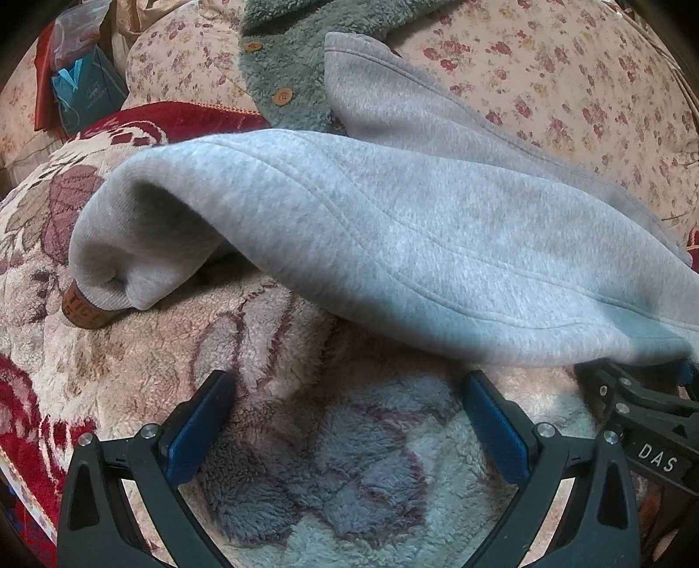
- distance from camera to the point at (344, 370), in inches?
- 4.1in
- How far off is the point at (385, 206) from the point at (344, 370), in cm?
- 8.5cm
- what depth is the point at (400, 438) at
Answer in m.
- 0.083m
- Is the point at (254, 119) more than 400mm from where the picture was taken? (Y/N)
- N
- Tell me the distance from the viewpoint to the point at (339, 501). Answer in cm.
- 6.9cm
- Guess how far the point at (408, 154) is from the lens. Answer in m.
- 0.166m
